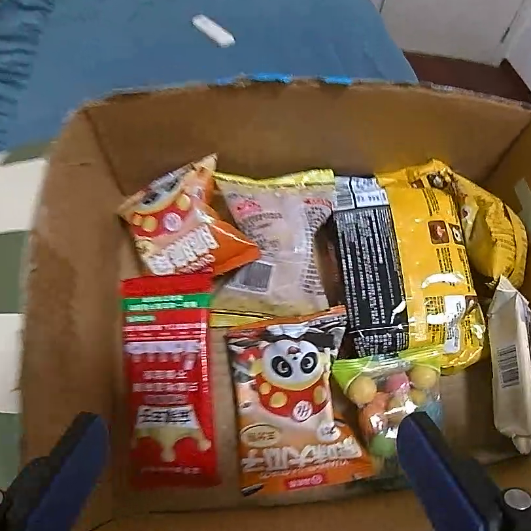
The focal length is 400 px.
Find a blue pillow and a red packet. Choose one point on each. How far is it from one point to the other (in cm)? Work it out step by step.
Blue pillow: at (183, 50), depth ≈ 85.6 cm
Red packet: at (170, 383), depth ≈ 23.2 cm
Gap in the image plane ≈ 68.6 cm
Depth gap = 85.6 - 23.2 = 62.4 cm
Distance = sqrt(gap in the image plane^2 + depth gap^2) = sqrt(68.6^2 + 62.4^2) = 92.7 cm
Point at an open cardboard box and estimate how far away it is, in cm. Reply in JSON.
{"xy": [52, 285], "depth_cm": 18.9}
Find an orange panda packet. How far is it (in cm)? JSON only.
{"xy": [294, 403], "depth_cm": 22.2}
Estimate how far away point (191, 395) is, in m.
0.230
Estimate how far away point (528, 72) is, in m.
1.451
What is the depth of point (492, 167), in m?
0.284
